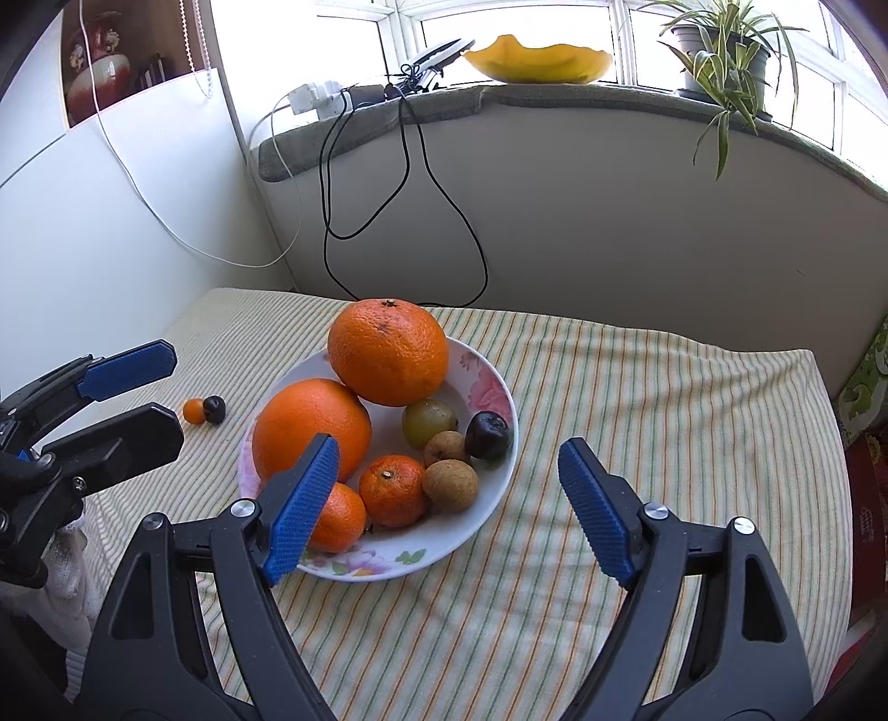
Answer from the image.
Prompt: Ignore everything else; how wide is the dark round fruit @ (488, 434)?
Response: about 2.3 cm

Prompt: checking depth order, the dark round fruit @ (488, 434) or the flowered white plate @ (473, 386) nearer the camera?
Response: the dark round fruit

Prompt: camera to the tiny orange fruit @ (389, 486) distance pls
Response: about 15.8 cm

